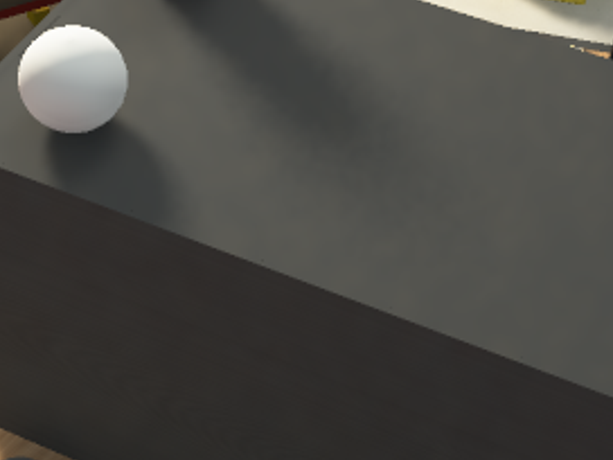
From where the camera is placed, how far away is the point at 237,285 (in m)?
0.727

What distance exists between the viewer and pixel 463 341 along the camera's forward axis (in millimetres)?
678

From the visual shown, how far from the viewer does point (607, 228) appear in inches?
29.24

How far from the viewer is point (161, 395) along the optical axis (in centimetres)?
85.0

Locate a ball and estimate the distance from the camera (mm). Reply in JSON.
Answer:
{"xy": [73, 80], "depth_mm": 719}

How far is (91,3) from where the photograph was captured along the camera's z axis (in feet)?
2.810

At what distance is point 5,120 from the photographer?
771 mm

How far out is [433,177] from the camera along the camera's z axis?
0.763 m
